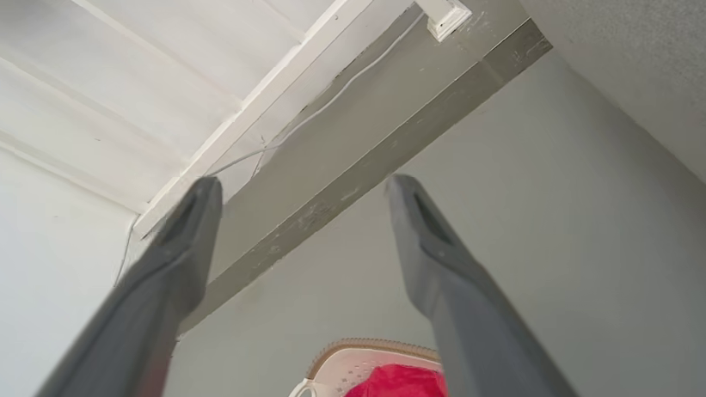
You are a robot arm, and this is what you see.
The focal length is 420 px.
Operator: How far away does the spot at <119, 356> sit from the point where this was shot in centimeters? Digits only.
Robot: 6.2
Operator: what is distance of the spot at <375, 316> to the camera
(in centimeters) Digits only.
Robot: 69.5
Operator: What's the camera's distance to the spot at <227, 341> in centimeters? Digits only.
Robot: 94.8
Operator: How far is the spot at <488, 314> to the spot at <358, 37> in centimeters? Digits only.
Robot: 101.7
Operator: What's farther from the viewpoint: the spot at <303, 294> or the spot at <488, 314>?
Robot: spot at <303, 294>
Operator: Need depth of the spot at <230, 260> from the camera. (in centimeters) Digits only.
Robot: 95.1
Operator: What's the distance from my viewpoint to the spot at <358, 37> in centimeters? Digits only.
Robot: 100.7
